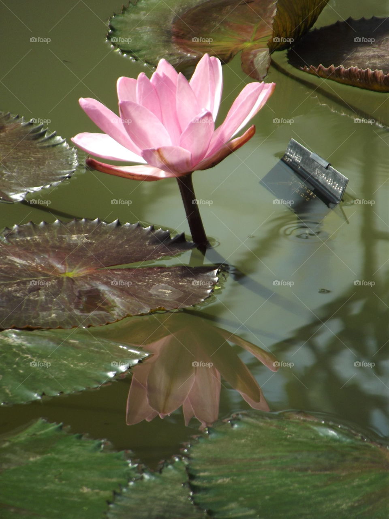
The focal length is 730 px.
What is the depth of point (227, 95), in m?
0.915
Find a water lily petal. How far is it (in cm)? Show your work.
Pixel: (131, 170)
Edges: (87, 164), (175, 176)
Span in pixels = √((175 − 87)² + (176 − 164)²) = 89 px
Actual span ≈ 7.1 cm
Distance from the camera = focal length × actual span ÷ span in pixels = 730 × 7.1 ÷ 89 = 58.2 cm
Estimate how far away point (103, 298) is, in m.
0.569
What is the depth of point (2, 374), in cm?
50.7
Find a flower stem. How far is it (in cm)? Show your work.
Pixel: (192, 212)
Edges: (183, 177), (204, 253)
Span in pixels = √((204 − 183)² + (253 − 177)²) = 79 px
Actual span ≈ 6.7 cm
Distance from the camera = focal length × actual span ÷ span in pixels = 730 × 6.7 ÷ 79 = 61.9 cm
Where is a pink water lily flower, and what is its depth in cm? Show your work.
Pixel: (169, 122)
Edges: (78, 146), (270, 94)
Span in pixels = √((270 − 78)² + (146 − 94)²) = 199 px
Actual span ≈ 15.7 cm
Distance from the camera = focal length × actual span ÷ span in pixels = 730 × 15.7 ÷ 199 = 57.6 cm
